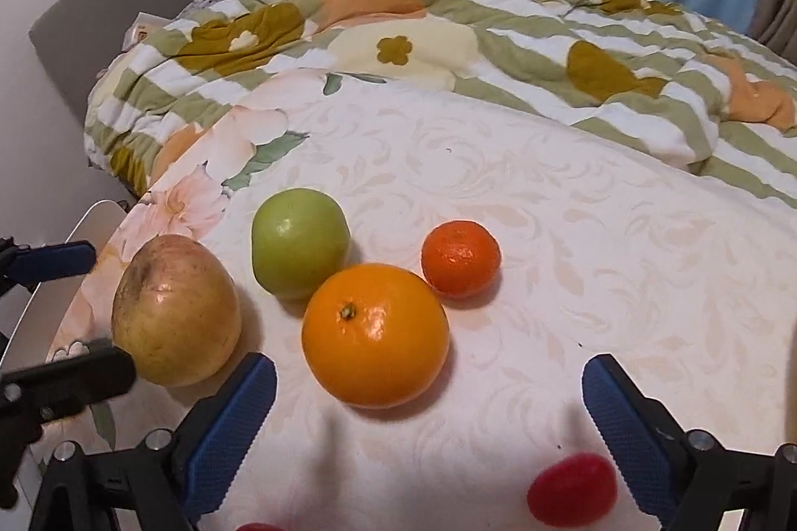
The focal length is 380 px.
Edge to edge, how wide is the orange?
5.6 cm
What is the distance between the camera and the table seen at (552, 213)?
20.3 cm
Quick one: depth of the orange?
12.9 cm
